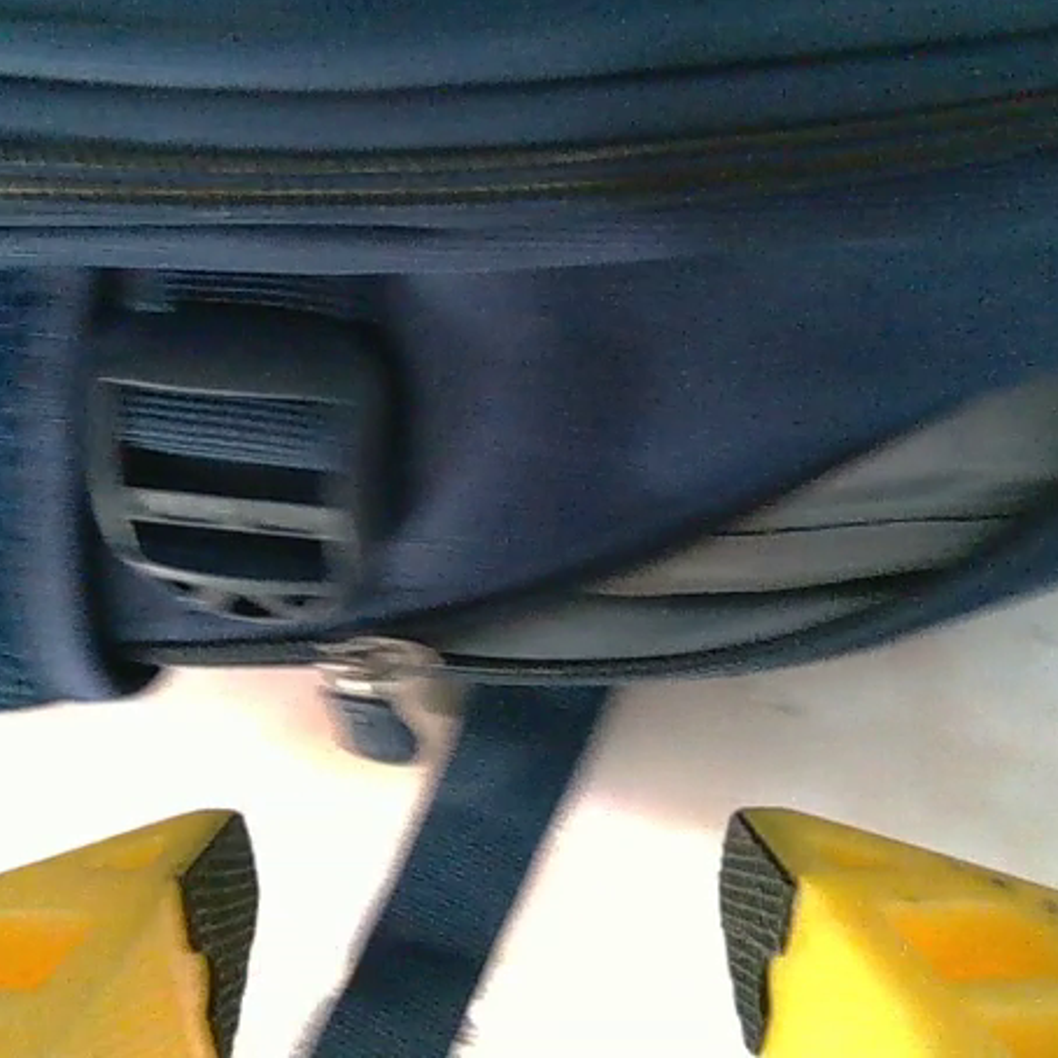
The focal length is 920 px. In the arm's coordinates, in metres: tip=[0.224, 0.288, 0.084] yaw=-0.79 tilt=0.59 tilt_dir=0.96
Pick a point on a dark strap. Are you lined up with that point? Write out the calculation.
Dark strap: at (523, 737)
Spot straight below the gripper: (535, 756)
Error right in the image: about -0.002 m
Error up in the image: about 0.004 m
Image right, in the arm's axes = (cos(yaw), sin(yaw)) = (cos(-0.79), sin(-0.79)) = (0.704, -0.710)
Image up, in the arm's axes = (-sin(yaw), cos(yaw)) = (0.710, 0.704)
Move = error right * image right + error up * image up = -0.002 * (0.704, -0.710) + 0.004 * (0.710, 0.704) = (0.001, 0.004) m
New position = tip + move = (0.224, 0.288) + (0.001, 0.004) = (0.225, 0.292) m
Length of the move = sqrt(0.001^2 + 0.004^2) = 0.004 m
Lined up (within 0.02 m)? 0.004 < 0.02, so yes
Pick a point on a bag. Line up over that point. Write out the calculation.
Bag: at (539, 313)
Spot straight below the gripper: (535, 756)
Error right in the image: about 0.005 m
Error up in the image: about 0.057 m
Image right, in the arm's axes = (cos(yaw), sin(yaw)) = (cos(-0.79), sin(-0.79)) = (0.704, -0.710)
Image up, in the arm's axes = (-sin(yaw), cos(yaw)) = (0.710, 0.704)
Move = error right * image right + error up * image up = 0.005 * (0.704, -0.710) + 0.057 * (0.710, 0.704) = (0.044, 0.037) m
New position = tip + move = (0.224, 0.288) + (0.044, 0.037) = (0.268, 0.325) m
Length of the move = sqrt(0.044^2 + 0.037^2) = 0.057 m
Lined up already (within 0.02 m)? 0.057 >= 0.02, so no
